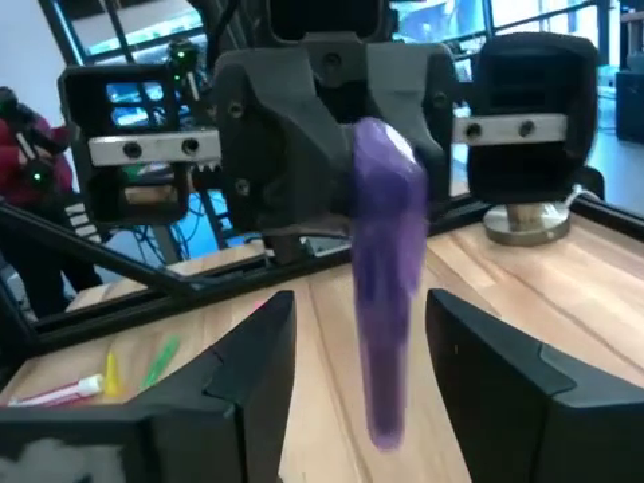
### For the surface at (617, 213) and the surface at (621, 112), whose distance to the camera is larger?
the surface at (621, 112)

### Identify whichever of the surface at (609, 126) and the surface at (287, 247) lies farther from the camera.
the surface at (609, 126)

### I'd like the distance from the camera to the surface at (46, 209).
approx. 1.583 m

